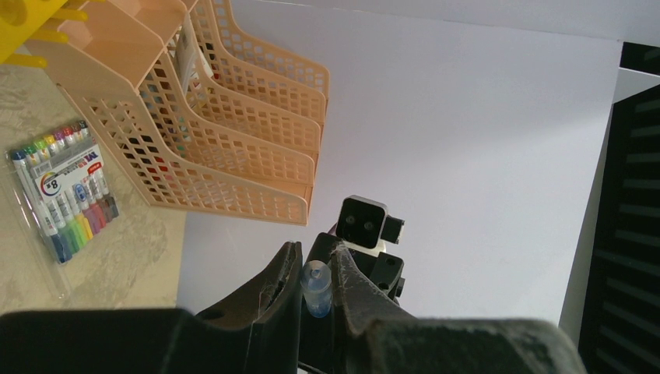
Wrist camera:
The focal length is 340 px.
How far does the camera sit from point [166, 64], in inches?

16 inches

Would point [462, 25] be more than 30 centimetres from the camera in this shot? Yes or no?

yes

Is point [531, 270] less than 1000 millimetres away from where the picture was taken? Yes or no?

yes

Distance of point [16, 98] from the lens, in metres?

0.32 metres

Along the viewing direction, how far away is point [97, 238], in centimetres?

45 centimetres

